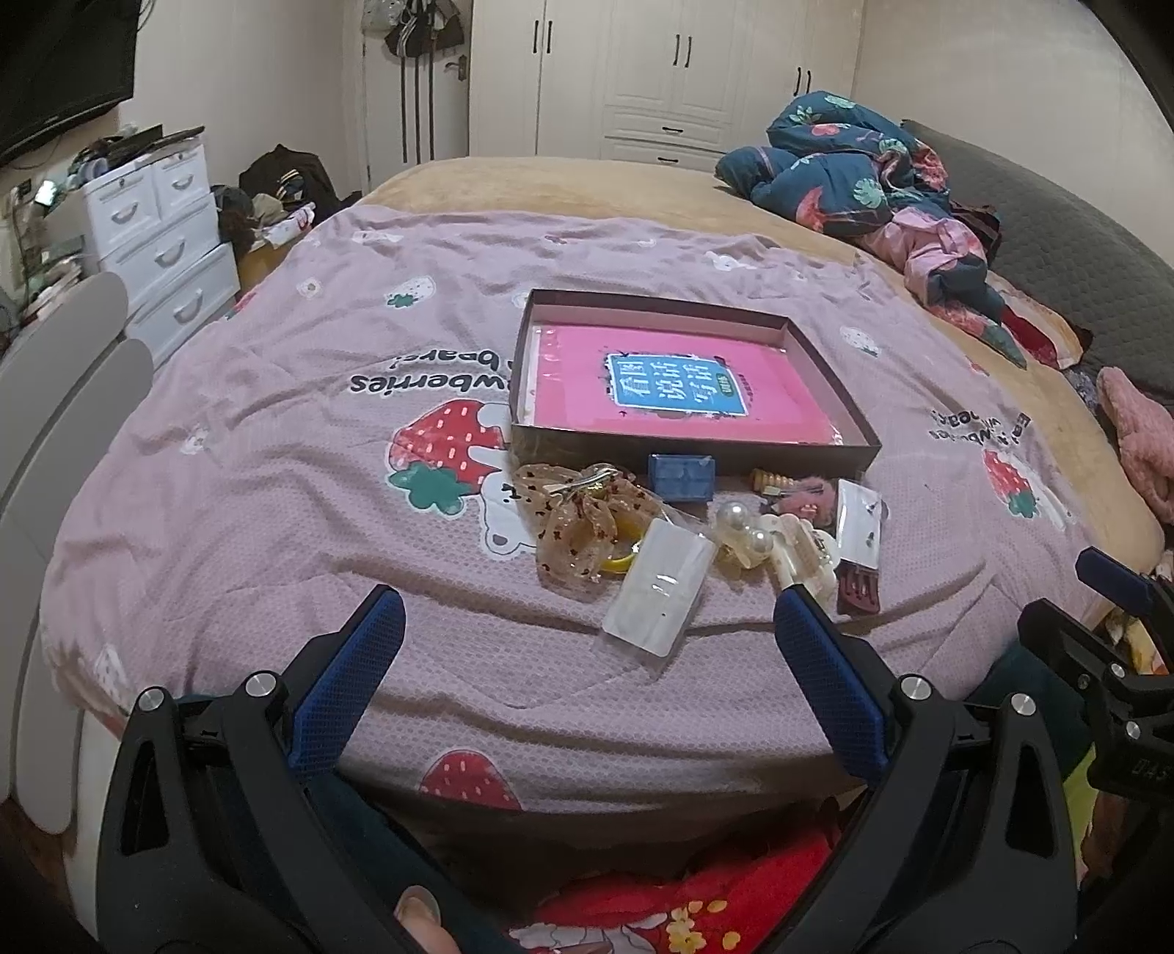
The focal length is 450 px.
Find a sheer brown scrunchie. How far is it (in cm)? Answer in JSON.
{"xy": [579, 521], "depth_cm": 25.1}
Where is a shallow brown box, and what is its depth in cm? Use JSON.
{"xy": [829, 388], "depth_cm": 40.5}
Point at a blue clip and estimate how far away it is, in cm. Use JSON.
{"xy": [680, 478], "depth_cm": 29.2}
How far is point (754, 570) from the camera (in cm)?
27.6
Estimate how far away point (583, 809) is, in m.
0.188
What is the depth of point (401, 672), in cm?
20.5
